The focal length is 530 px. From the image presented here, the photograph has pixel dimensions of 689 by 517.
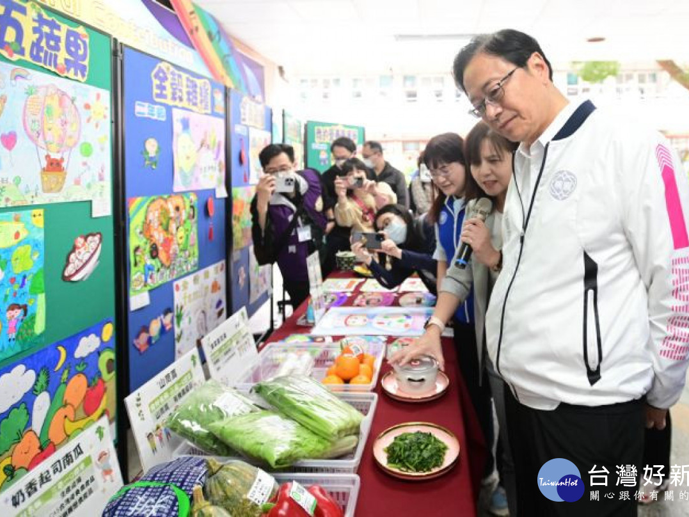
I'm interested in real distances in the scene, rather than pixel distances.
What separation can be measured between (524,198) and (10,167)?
166cm

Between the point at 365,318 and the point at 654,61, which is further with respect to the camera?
the point at 654,61

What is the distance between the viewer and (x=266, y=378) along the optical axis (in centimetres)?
168

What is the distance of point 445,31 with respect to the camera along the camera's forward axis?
5.88 m

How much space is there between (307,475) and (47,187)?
1.54m

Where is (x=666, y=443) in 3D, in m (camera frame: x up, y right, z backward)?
(-0.73, 1.27, -2.08)

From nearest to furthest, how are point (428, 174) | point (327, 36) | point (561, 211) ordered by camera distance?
1. point (561, 211)
2. point (428, 174)
3. point (327, 36)

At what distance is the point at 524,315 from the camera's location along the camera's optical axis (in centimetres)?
109

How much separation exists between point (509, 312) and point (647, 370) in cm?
28

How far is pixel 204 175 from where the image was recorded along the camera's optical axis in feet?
11.1

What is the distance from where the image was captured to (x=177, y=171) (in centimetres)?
302

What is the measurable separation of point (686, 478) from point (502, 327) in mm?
1896

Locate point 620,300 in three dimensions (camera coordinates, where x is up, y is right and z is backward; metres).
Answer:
(-0.08, 0.54, -1.02)

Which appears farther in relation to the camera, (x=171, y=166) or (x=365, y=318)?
(x=171, y=166)

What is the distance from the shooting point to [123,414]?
249 centimetres

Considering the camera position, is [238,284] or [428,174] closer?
[428,174]

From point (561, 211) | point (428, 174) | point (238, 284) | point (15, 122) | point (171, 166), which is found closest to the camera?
point (561, 211)

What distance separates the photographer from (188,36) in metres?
4.33

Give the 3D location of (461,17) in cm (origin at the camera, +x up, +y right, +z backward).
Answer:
(243, 118, -532)

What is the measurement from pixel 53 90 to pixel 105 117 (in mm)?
359

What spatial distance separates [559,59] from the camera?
24.6ft

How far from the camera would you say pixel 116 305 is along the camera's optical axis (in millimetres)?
2473

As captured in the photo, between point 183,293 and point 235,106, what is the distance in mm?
1513
